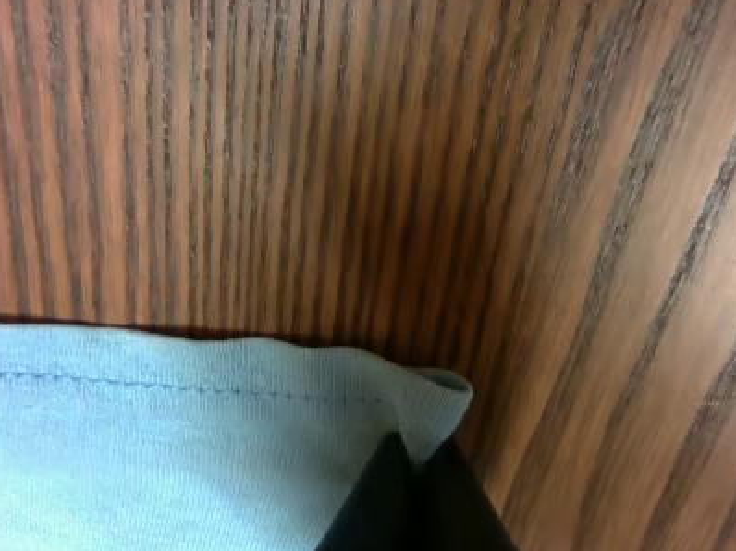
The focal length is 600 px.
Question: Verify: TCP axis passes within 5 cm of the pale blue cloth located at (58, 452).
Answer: No

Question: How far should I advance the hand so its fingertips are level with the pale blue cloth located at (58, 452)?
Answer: Roughly 6 mm.

